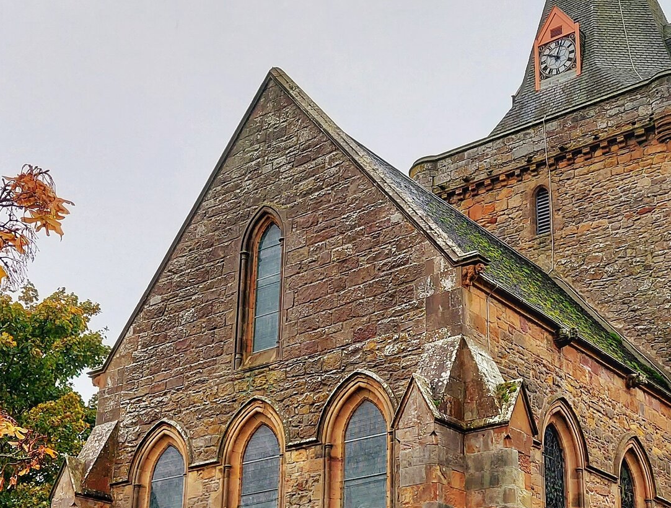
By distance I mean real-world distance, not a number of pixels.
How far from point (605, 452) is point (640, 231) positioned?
376 inches

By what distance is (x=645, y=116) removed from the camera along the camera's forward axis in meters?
26.6

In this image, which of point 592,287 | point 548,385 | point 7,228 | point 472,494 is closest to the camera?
point 7,228

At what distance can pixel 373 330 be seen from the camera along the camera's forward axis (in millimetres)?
16107

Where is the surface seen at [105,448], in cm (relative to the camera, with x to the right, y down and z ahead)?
(-422, 360, 1925)

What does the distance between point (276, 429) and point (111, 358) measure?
486 cm

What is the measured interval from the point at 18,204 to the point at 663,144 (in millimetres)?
24614

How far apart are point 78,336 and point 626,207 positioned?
14.9 metres

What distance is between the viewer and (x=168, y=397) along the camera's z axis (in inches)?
747

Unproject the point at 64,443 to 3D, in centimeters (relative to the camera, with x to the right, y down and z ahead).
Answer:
(-688, 485, 2667)

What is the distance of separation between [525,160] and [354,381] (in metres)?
14.1

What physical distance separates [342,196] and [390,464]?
15.9 feet

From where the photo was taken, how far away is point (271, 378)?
56.9 feet

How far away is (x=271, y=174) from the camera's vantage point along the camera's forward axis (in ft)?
63.1

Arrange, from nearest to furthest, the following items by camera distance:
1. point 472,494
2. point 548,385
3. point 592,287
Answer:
point 472,494, point 548,385, point 592,287

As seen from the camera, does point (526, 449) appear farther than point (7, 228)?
Yes

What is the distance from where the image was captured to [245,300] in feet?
61.1

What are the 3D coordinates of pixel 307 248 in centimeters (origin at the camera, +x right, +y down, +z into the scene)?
(-46, -7, 1792)

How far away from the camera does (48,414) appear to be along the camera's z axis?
2646 cm

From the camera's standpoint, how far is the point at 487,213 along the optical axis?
29370mm

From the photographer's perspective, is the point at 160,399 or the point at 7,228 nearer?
the point at 7,228

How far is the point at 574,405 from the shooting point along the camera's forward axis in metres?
17.1
